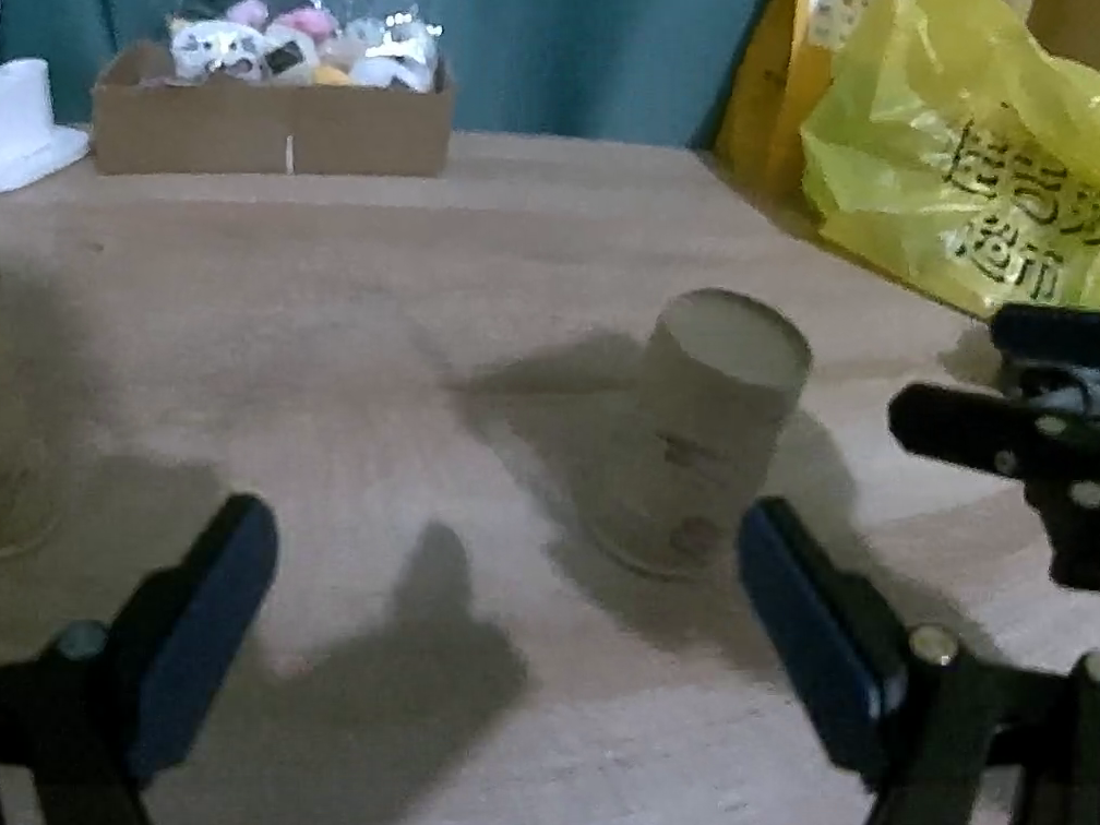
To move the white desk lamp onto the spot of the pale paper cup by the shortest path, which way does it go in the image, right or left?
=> Right
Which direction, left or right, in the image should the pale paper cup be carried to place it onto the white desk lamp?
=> Left
